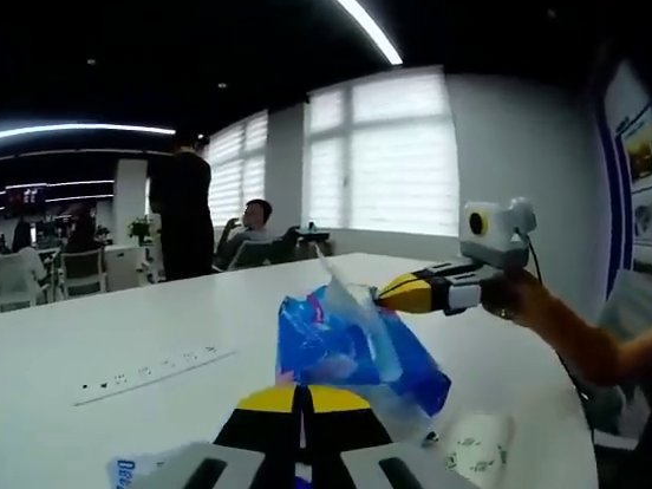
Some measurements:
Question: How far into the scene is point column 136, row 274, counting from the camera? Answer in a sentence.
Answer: I'd say 7.5 feet.

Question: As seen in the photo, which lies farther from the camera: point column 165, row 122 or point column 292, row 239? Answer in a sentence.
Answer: Point column 165, row 122 is farther.

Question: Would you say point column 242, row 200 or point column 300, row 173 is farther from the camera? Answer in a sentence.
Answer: It's point column 242, row 200.

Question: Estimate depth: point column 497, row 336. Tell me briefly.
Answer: Somewhere near 1.4 feet.

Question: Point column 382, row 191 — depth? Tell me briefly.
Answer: 7.7 feet from the camera.

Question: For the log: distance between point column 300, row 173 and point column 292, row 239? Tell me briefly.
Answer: Around 3.0 feet, point to point.

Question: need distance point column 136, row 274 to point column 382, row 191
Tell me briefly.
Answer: About 9.4 feet apart.

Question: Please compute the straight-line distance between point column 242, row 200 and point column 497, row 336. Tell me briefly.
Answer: Around 11.9 feet.

